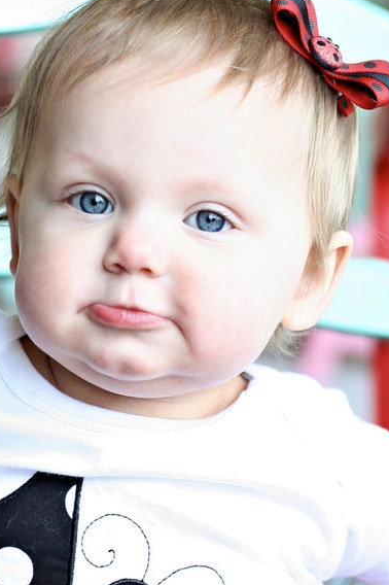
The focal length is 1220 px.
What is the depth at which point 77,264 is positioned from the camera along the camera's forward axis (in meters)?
0.67

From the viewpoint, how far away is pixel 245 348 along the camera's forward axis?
0.70m

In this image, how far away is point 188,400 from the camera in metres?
0.75

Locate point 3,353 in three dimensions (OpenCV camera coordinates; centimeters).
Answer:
(-12, 4, 76)

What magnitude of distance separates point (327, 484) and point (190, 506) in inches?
3.6

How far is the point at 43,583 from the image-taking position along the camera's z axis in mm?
692

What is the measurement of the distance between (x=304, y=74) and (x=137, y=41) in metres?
0.10

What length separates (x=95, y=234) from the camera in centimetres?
68

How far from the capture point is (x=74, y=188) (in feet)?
2.25

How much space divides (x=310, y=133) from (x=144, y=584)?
278 millimetres

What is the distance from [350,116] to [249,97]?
10 centimetres

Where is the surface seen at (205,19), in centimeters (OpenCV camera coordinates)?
(1, -16, 71)

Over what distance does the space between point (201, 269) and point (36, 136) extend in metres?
0.13

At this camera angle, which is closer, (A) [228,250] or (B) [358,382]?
(A) [228,250]

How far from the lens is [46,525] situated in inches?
27.6

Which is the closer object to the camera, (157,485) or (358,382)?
(157,485)

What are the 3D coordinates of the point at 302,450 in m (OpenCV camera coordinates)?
(0.07, 0.10, 0.76)

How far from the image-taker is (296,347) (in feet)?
3.10

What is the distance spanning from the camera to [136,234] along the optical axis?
66 cm

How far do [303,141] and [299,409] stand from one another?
17 cm

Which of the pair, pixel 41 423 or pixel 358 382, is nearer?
pixel 41 423
